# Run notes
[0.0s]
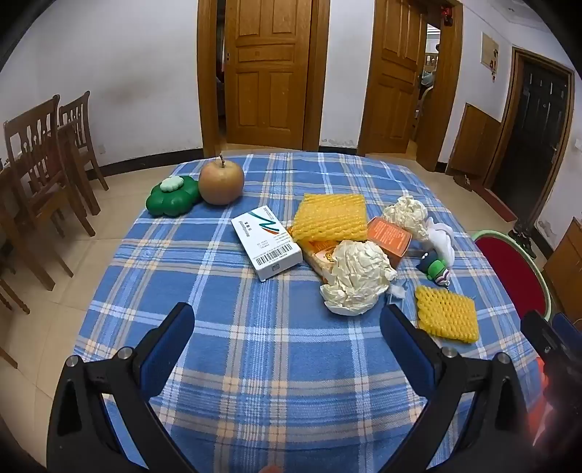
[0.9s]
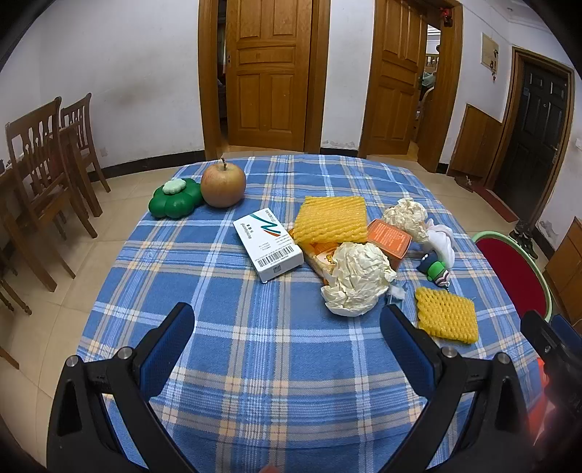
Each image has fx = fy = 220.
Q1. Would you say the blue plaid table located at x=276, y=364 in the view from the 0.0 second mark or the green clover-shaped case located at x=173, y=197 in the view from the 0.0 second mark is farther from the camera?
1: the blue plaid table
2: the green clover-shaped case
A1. 2

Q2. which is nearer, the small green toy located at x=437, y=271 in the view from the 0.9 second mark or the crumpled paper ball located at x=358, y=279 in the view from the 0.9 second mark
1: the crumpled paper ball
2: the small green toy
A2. 1

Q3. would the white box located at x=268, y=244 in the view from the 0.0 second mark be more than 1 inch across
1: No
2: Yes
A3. 2

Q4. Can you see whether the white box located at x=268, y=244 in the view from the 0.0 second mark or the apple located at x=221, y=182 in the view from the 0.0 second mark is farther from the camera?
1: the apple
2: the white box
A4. 1

